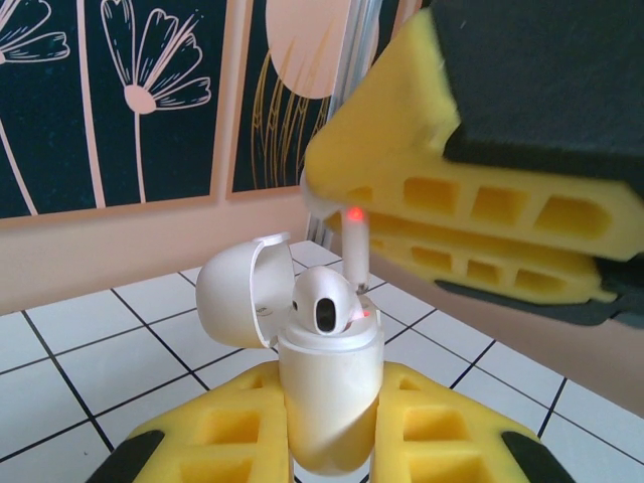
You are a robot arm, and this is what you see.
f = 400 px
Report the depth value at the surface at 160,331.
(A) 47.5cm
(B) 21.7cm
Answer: (A) 47.5cm
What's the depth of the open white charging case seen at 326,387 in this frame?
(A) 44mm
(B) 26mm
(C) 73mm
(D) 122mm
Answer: (C) 73mm
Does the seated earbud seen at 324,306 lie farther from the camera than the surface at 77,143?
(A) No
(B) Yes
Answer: (A) No
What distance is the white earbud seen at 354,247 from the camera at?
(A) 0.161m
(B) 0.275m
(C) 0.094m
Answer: (C) 0.094m
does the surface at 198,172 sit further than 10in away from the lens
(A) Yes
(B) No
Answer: (A) Yes
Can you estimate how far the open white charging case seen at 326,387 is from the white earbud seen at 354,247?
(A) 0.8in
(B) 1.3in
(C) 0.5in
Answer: (B) 1.3in
